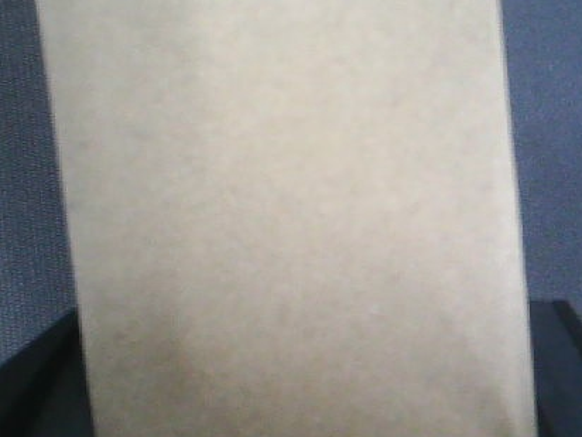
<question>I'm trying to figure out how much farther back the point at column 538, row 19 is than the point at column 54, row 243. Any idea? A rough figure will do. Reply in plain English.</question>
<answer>The point at column 538, row 19 is farther by 101 mm.</answer>
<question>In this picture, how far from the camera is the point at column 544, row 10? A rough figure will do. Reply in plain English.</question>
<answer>Maybe 415 mm.</answer>
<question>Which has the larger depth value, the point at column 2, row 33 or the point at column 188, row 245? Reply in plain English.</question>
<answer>The point at column 2, row 33 is deeper.</answer>
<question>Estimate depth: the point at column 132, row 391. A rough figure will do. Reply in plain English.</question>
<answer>Maybe 78 mm.</answer>
